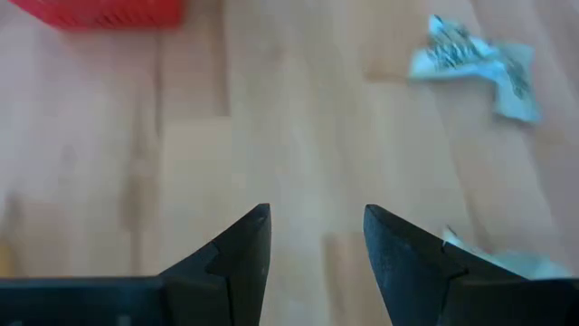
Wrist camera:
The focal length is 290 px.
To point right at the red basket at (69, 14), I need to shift 15.0 cm to the left and 8.3 cm up.
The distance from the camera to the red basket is 18.1 cm.
